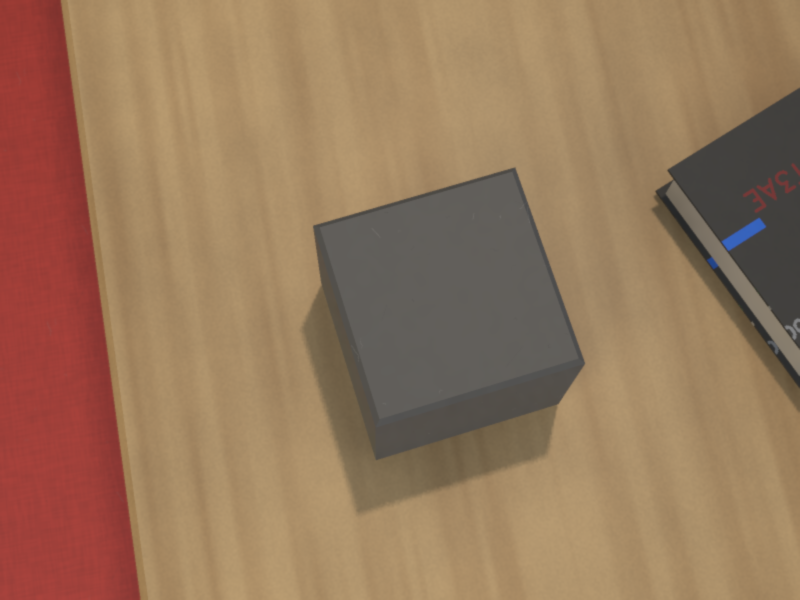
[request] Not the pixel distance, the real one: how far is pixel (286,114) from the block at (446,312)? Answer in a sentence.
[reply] The block at (446,312) lies at a distance from pixel (286,114) of about 3.4 in.
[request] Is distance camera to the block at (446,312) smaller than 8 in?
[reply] nope
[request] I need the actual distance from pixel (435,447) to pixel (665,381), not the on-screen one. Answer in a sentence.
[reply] The distance of pixel (435,447) from pixel (665,381) is about 2.3 in.
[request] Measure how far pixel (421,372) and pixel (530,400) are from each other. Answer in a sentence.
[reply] Pixel (421,372) and pixel (530,400) sit about 1.4 in from each other.
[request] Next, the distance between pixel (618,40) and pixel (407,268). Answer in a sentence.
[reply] The straight-line distance between pixel (618,40) and pixel (407,268) is 4.1 in.
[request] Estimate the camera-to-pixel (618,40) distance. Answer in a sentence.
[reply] Pixel (618,40) appears at a camera distance of 13.6 in.
